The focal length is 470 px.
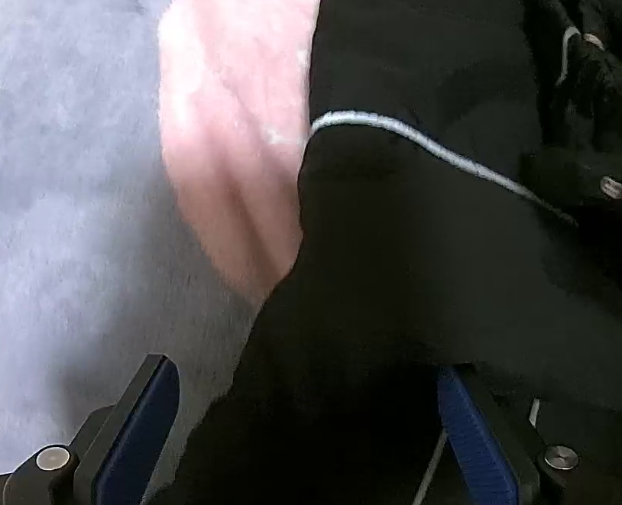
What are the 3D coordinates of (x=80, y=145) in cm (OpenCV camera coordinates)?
(-8.5, -3.9, 15.7)

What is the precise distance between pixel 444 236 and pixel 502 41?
90 millimetres

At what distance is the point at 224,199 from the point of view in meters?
0.162

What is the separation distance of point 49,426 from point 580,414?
18.9 centimetres

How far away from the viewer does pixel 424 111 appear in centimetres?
14.4

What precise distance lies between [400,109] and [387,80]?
0.012 metres

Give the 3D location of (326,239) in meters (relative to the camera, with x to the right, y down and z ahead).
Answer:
(0.004, -0.004, 0.134)

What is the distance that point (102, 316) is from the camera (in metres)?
0.147

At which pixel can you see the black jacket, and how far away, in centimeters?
(437,38), 15.4 centimeters

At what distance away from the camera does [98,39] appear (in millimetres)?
164

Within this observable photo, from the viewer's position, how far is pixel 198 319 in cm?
15.4

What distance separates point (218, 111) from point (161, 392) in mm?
107

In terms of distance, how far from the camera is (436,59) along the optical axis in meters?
0.151

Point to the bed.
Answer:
(17, 23)

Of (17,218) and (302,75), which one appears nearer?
(17,218)

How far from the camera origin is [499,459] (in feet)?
0.243

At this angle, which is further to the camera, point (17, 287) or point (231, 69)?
point (231, 69)

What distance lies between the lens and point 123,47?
0.541 feet

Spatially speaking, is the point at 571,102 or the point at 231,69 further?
the point at 231,69
